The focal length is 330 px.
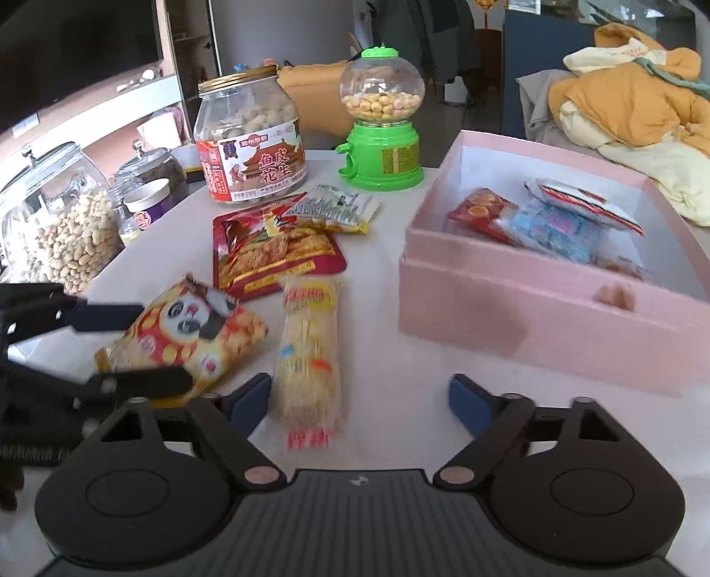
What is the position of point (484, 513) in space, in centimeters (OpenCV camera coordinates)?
(2.1, 3.6, 4.5)

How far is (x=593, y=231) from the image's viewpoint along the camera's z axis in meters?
0.199

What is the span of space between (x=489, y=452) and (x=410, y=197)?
28.5 centimetres

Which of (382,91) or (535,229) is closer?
(535,229)

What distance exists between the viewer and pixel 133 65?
1.313 metres

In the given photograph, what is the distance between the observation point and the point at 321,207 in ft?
0.837

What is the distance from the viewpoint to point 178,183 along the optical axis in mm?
556

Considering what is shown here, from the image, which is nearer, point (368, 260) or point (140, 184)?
point (368, 260)

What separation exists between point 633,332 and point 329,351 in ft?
0.502

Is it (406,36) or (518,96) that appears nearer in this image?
(406,36)

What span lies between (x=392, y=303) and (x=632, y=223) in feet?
0.625

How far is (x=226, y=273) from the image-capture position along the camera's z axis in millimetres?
236

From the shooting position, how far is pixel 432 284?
6.18 inches

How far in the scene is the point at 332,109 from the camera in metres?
1.333

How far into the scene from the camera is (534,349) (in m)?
0.155

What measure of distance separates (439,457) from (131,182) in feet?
2.055

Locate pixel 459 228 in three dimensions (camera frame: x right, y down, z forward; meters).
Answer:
(0.080, -0.056, 0.251)

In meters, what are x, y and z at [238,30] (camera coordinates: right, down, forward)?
(-1.077, -2.407, 2.102)

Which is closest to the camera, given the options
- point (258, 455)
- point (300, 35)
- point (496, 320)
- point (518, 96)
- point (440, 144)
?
point (258, 455)

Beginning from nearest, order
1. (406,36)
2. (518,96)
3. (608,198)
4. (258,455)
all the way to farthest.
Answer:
(258,455), (608,198), (406,36), (518,96)

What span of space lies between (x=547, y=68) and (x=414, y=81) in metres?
1.254

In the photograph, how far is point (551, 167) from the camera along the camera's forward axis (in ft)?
0.829

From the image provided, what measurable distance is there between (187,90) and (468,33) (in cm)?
191.0
